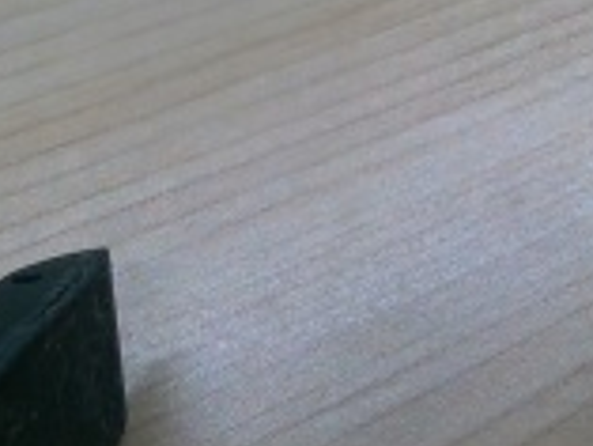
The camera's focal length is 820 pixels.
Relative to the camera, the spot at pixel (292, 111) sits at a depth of 12.8 cm.
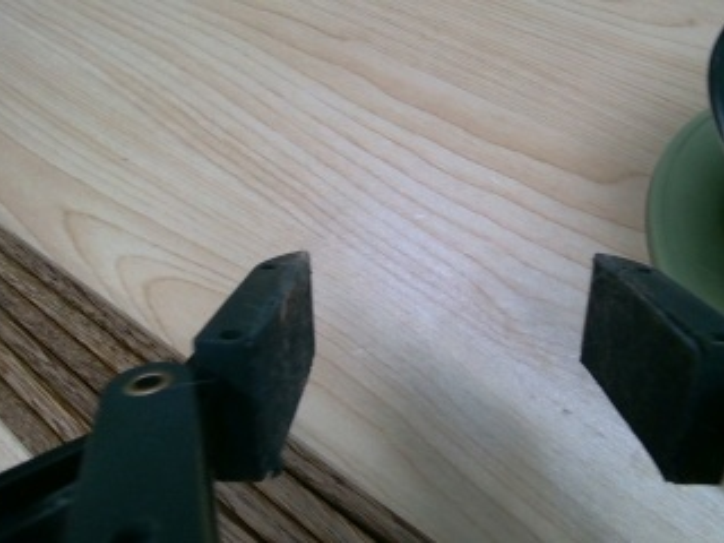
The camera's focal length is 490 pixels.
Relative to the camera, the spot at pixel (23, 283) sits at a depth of 16.2 cm.
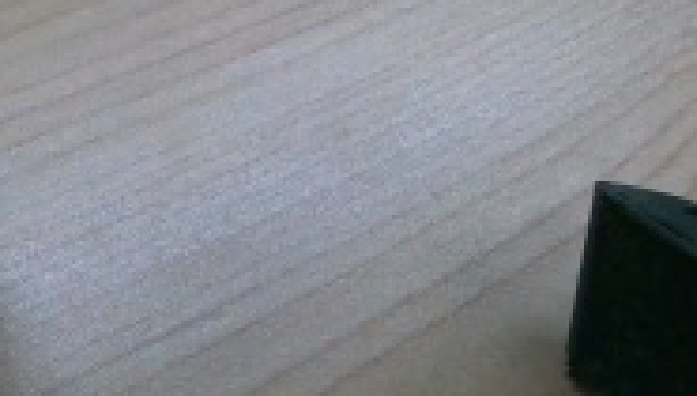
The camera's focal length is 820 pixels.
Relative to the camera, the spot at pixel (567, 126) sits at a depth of 12.8 cm.
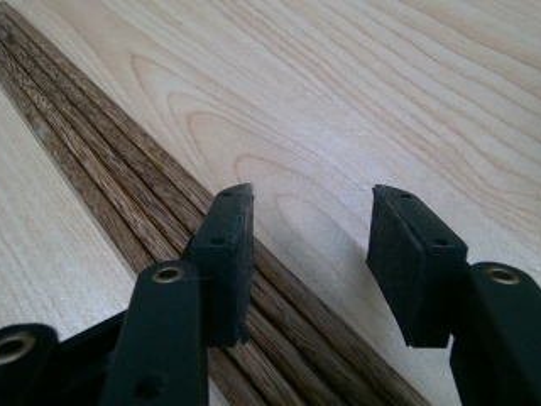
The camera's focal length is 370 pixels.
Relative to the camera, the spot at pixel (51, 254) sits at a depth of 12.2 cm.
